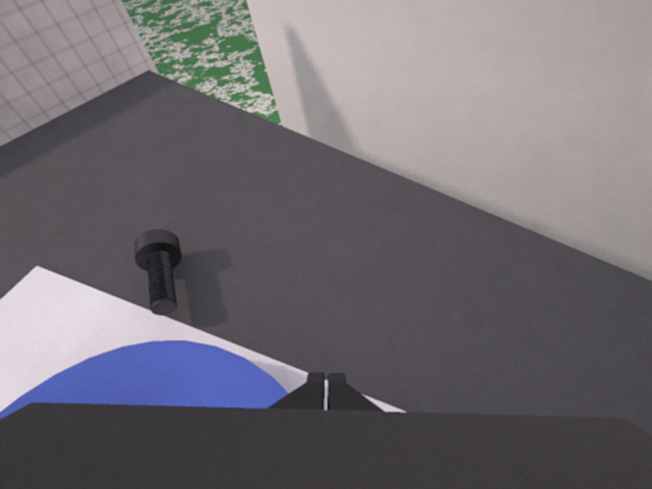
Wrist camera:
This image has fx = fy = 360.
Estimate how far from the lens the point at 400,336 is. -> 0.207 m.
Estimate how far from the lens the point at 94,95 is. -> 0.500 m.
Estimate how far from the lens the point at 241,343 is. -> 0.221 m.
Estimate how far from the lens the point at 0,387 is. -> 0.226 m.
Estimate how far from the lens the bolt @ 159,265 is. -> 0.241 m.
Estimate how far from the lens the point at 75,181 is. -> 0.370 m.
